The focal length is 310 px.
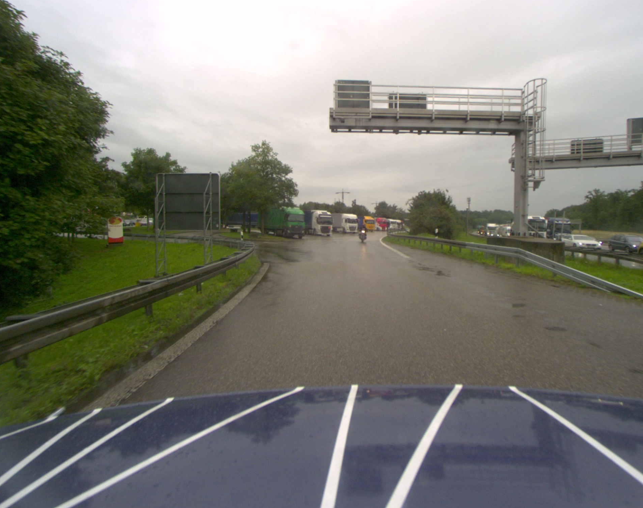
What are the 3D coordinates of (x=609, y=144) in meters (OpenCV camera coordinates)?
(17.90, -6.75, 16.69)

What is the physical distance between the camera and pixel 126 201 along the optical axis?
4232 centimetres

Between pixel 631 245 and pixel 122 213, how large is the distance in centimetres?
3478

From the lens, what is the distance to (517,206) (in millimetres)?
12540

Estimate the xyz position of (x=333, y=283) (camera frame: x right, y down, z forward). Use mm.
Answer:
(432, 857, 9304)

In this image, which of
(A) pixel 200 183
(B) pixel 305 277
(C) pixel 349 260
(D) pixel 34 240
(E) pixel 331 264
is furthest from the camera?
(C) pixel 349 260

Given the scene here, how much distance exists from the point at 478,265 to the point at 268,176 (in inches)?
1099

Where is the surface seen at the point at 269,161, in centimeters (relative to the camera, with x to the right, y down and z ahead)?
(-537, -1023, 3392)

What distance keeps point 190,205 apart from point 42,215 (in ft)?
24.1

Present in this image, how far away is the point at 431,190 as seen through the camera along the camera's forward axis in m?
35.0

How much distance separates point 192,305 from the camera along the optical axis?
6.84 metres

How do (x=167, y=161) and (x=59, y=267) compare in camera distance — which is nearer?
(x=59, y=267)

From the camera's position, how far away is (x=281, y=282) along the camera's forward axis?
9723 mm

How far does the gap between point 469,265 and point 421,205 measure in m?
21.9

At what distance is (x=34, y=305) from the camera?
8291 millimetres

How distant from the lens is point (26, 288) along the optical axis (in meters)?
5.95

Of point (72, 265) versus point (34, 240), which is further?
point (72, 265)

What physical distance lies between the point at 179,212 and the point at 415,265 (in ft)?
31.7

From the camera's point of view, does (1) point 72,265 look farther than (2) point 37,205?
Yes

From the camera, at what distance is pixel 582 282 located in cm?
717

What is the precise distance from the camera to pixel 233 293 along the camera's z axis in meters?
8.21

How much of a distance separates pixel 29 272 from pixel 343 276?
24.0ft

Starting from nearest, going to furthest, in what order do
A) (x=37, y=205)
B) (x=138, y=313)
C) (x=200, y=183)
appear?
(x=138, y=313)
(x=37, y=205)
(x=200, y=183)
